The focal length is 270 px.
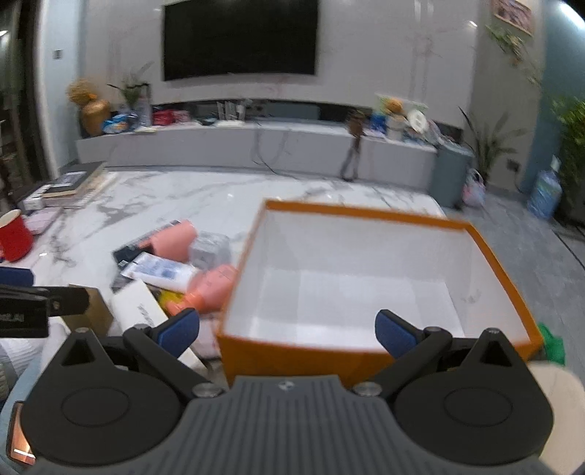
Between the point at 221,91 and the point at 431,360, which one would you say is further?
the point at 221,91

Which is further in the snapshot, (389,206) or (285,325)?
(389,206)

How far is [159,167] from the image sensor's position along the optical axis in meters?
1.945

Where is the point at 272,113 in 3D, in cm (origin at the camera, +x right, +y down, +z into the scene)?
(-11.5, -99.9, 188.7)

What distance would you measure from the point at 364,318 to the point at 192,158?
6.249 ft

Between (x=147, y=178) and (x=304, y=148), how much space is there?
1243mm

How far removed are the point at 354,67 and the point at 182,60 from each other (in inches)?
49.50

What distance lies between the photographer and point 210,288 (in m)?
0.314

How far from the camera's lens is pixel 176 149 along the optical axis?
6.093ft

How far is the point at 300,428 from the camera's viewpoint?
44 millimetres

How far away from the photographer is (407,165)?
1696 mm

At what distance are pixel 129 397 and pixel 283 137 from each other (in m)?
1.840

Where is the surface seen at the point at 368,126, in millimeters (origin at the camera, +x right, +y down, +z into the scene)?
(584, -868, 1797)

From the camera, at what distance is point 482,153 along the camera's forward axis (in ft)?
5.176

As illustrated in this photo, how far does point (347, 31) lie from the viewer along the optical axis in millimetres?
1419

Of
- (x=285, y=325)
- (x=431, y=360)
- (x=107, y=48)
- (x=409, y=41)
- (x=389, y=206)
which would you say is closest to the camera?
(x=431, y=360)

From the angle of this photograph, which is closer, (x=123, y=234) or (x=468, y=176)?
(x=123, y=234)

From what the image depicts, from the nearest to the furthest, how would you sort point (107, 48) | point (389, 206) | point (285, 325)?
point (285, 325), point (389, 206), point (107, 48)

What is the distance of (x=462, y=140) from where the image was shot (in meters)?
1.711

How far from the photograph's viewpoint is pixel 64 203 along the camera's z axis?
0.549 m

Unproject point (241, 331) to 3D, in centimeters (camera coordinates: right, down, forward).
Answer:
(-4.6, 8.3, 25.8)

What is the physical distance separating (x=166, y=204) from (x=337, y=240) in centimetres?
41.2

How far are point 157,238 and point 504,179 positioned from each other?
2.617 metres
